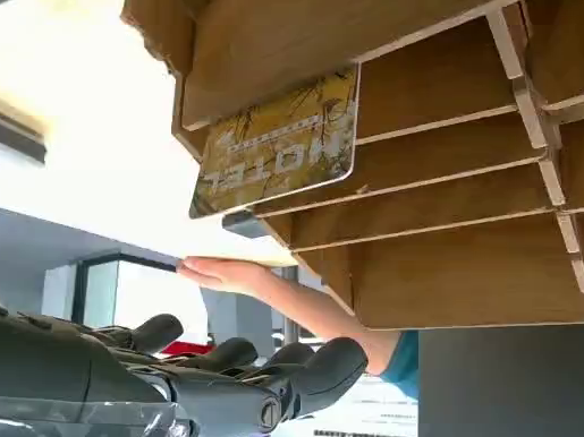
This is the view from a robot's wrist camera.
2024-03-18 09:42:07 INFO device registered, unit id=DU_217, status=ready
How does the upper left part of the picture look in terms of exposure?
Very bright and overexposed

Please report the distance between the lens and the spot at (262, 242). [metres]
0.617 meters

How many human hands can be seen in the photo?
One

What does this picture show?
A dark robotic hand is below a brown slotted holder with a yellowish card sticking out of it, while a person's arm reaches in behind.

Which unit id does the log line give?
The unit id in the log line is DU_217.

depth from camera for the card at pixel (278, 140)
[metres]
0.141 meters

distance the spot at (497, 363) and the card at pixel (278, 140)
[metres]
0.199 meters

